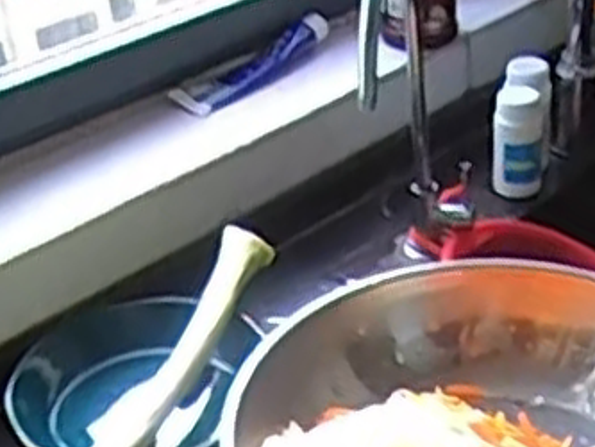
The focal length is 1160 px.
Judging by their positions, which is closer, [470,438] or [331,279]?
[470,438]

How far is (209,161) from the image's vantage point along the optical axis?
3.036 ft

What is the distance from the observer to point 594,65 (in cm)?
102.8

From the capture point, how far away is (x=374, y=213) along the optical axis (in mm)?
1003

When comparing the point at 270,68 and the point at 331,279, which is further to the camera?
the point at 270,68

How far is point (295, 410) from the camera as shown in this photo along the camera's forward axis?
28.63 inches

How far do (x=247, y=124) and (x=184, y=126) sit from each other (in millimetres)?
51

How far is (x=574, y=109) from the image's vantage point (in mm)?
1062

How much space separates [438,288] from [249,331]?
0.14 m

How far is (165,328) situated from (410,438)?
0.29 meters

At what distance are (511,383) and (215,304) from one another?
0.21 m

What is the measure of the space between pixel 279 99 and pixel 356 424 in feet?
1.37

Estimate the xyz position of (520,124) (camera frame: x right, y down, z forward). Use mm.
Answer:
(189, -84, 976)

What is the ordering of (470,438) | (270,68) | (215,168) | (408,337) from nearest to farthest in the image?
(470,438) → (408,337) → (215,168) → (270,68)

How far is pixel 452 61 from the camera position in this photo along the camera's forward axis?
1.08 m

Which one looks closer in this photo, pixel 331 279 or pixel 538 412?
pixel 538 412

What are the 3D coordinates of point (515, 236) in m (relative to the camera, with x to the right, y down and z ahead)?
(0.178, 0.011, 0.940)

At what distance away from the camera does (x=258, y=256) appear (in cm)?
86.1

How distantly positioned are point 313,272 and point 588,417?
272mm

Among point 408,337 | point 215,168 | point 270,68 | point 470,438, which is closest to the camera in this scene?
point 470,438

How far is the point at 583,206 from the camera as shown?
4.069 ft

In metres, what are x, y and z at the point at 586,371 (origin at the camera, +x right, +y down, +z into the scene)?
(0.189, 0.096, 0.743)

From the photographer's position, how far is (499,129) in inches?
38.56
